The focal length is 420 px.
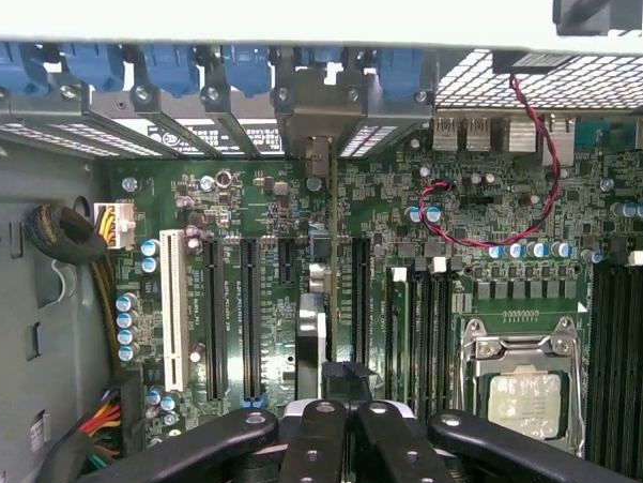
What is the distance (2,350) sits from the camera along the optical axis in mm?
156

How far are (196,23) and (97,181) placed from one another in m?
0.172

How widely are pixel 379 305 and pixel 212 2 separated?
0.188 metres

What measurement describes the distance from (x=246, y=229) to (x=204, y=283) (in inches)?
1.48

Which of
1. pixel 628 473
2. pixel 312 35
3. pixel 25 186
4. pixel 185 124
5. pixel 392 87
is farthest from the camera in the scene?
pixel 628 473

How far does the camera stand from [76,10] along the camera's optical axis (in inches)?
3.12

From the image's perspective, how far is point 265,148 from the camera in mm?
209

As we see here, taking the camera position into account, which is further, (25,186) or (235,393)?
(235,393)

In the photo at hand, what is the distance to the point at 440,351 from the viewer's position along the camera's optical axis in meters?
0.243

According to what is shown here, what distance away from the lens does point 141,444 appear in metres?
0.230

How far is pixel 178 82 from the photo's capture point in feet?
0.371

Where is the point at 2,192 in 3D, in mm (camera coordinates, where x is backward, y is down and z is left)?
(-156, -18, 119)

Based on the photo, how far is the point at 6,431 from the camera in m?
0.158

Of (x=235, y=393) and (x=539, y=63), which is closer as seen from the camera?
(x=539, y=63)

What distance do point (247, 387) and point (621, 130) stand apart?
0.827ft

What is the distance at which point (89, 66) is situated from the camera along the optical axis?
0.355ft

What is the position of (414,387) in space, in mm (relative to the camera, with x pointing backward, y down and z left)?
(-243, 85, -54)

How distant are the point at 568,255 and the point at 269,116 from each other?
0.201m

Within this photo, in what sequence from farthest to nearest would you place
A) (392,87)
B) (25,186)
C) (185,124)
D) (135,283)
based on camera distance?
(135,283) > (25,186) > (185,124) > (392,87)

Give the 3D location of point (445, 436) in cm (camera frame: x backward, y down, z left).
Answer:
(-9.2, 4.3, -2.7)

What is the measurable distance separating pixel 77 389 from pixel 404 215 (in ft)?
0.626

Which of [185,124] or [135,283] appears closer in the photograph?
[185,124]

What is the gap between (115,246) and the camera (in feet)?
0.679
